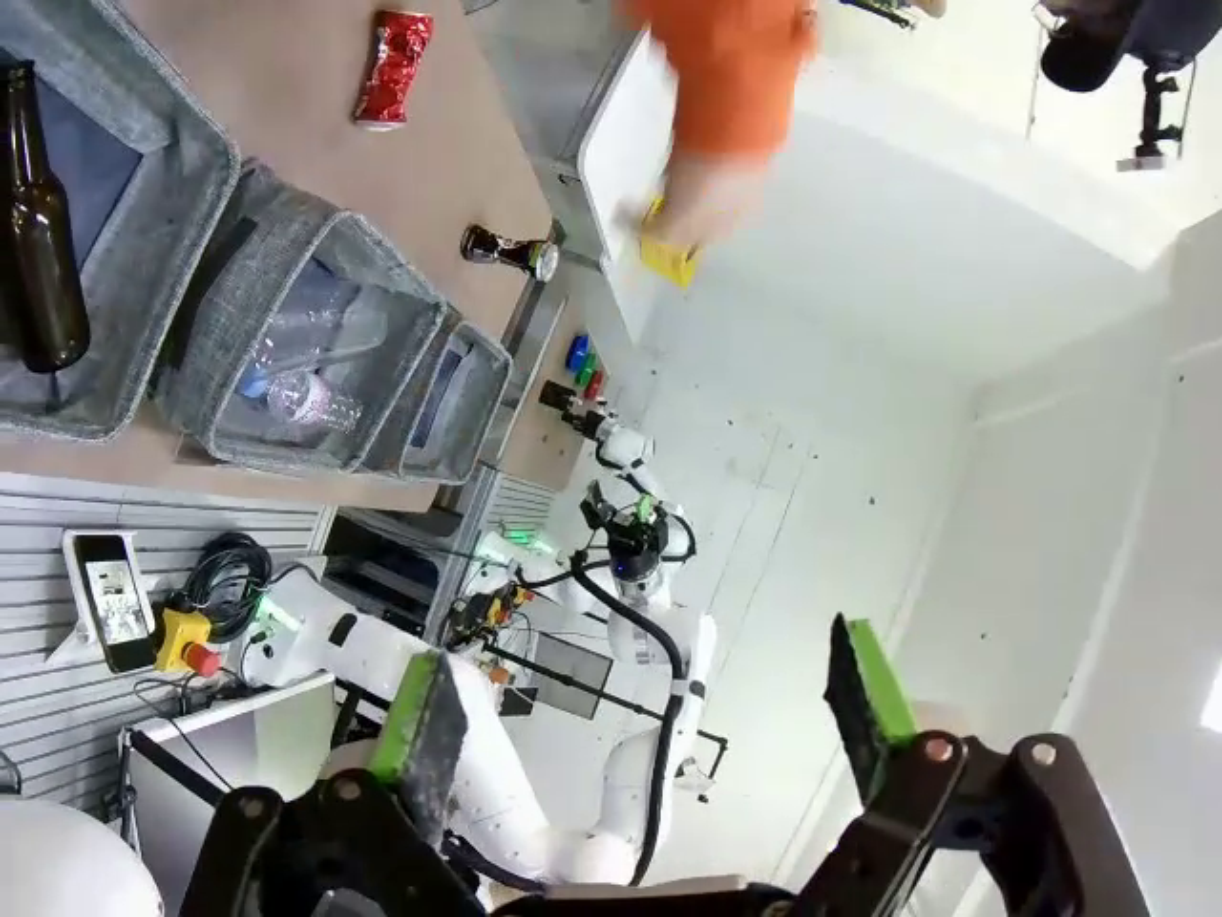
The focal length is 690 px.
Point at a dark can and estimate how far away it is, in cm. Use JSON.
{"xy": [501, 247], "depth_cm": 93.6}
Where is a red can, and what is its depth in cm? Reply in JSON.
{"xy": [396, 39], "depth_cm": 54.7}
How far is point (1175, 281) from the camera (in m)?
1.776
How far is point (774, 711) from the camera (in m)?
3.512
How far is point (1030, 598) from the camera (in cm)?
230.5
